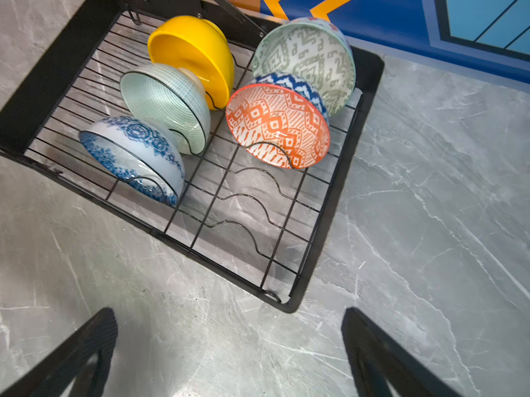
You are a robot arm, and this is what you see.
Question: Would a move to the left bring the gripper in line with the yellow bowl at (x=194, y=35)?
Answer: Yes.

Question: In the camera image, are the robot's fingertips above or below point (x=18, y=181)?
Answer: Below.

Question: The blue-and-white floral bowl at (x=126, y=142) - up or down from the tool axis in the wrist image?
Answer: Up.

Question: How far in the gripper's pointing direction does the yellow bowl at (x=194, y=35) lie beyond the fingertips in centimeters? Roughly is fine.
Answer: 21 cm.

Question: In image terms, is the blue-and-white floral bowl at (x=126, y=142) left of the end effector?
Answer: Yes.

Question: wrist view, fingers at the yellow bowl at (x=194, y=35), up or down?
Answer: Up.

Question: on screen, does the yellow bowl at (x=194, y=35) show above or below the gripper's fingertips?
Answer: Above.

